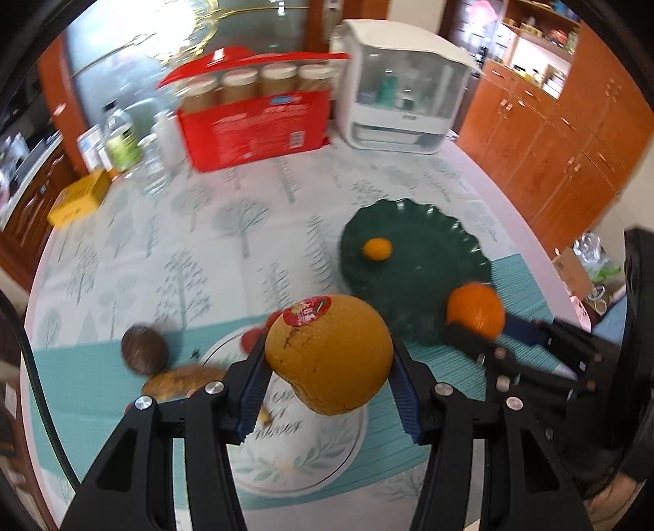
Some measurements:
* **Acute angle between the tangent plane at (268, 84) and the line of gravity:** 12 deg
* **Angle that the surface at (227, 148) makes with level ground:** 83 deg
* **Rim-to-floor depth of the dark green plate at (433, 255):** 0.017 m
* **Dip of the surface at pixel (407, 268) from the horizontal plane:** 2 deg
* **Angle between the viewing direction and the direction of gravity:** 33 deg
